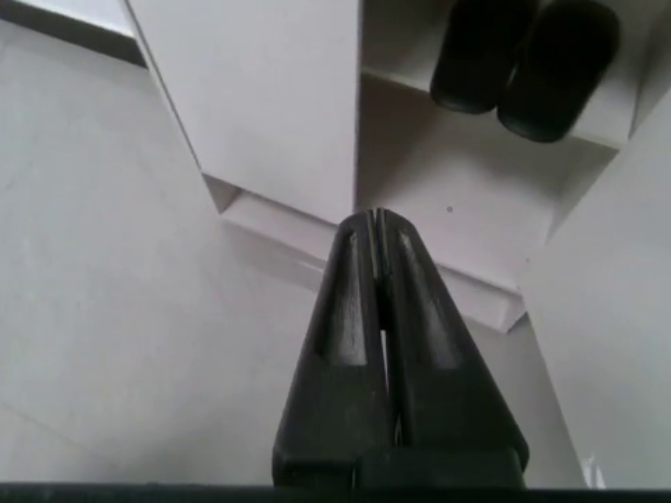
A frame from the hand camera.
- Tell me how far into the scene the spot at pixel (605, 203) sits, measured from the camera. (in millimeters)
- roughly 453 mm
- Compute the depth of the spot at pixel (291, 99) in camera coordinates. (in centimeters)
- roughly 54.2 cm
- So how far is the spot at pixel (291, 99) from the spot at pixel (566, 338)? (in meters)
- roughly 0.441 m
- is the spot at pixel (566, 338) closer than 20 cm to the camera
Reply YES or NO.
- NO
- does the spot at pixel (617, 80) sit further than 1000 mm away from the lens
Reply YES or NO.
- NO
